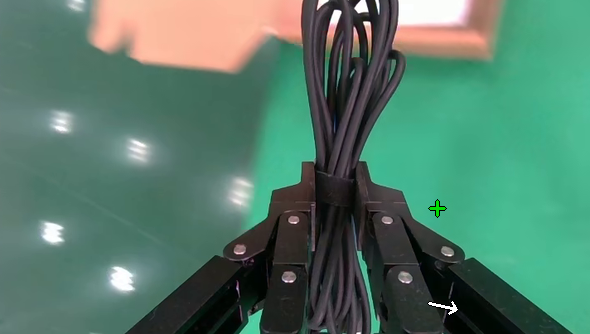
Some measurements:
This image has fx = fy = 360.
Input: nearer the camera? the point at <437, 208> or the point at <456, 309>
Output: The point at <456, 309>
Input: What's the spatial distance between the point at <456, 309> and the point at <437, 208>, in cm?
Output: Approximately 23.4 centimetres
